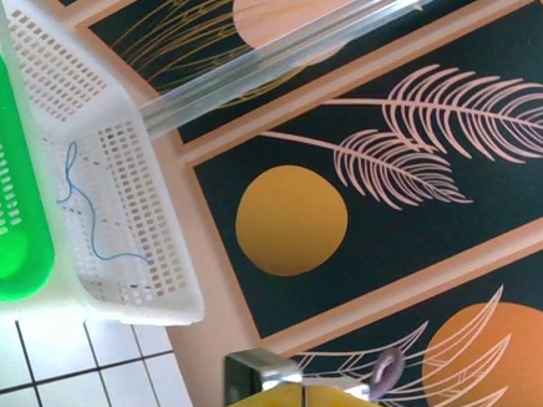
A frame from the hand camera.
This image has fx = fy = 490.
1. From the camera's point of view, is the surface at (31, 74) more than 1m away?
No.
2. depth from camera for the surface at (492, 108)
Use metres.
About 0.743m.
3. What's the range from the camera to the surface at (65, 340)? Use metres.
About 0.497m.
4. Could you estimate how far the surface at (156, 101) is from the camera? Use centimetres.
About 83.5cm.
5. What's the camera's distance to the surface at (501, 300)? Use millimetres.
About 687mm.
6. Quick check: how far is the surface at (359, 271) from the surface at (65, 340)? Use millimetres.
About 424mm.
